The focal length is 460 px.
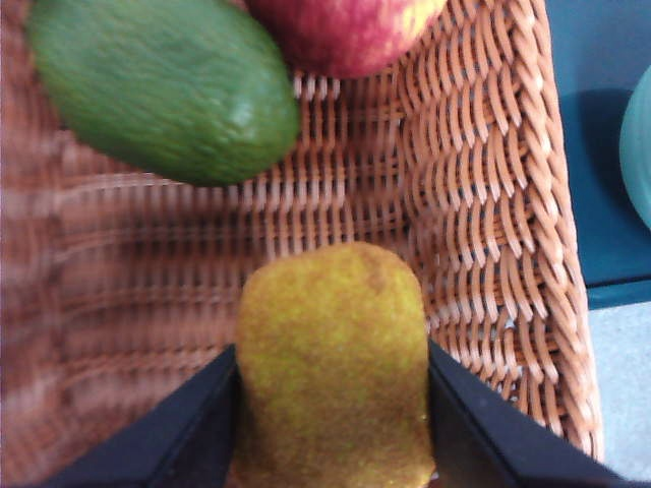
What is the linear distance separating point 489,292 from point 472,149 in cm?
5.0

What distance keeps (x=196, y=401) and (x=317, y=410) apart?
24mm

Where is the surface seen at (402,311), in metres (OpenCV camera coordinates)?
(0.014, 0.014, 0.097)

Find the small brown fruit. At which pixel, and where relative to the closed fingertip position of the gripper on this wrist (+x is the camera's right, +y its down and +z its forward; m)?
(331, 361), offset (-0.001, -0.006, -0.031)

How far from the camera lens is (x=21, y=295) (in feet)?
0.481

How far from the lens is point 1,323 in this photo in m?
0.139

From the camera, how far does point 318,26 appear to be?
138 mm

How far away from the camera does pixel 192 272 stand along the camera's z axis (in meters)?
0.169

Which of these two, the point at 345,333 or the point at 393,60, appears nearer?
the point at 345,333

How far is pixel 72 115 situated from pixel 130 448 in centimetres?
9.8

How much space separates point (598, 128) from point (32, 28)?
8.95 inches

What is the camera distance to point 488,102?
157 millimetres

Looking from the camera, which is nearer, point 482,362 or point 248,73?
point 248,73

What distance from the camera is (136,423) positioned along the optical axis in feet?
0.274

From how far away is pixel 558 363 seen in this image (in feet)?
0.457

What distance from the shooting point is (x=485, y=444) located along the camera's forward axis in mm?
77

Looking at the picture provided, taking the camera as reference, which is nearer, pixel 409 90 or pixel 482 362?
pixel 482 362

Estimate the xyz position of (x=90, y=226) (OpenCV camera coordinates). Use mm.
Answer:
(-86, -7, 164)
